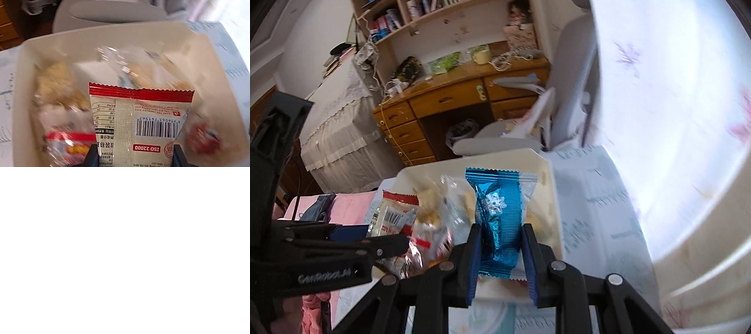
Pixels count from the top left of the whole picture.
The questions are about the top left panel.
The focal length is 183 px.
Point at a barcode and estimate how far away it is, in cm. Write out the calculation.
Location: (157, 128)
Opposite edges: (136, 127), (177, 129)
Apparent span = sqrt((177 - 136)^2 + (129 - 127)^2) = 41 px
Real span: about 2.5 cm
Distance = focal length * real span / apparent span = 183 * 2.5 / 41 = 11.2 cm
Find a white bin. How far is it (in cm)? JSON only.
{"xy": [23, 110], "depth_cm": 24.2}
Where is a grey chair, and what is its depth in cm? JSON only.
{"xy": [110, 6], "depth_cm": 36.8}
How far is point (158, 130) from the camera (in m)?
0.11
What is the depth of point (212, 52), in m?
0.27
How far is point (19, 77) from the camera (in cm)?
24.4
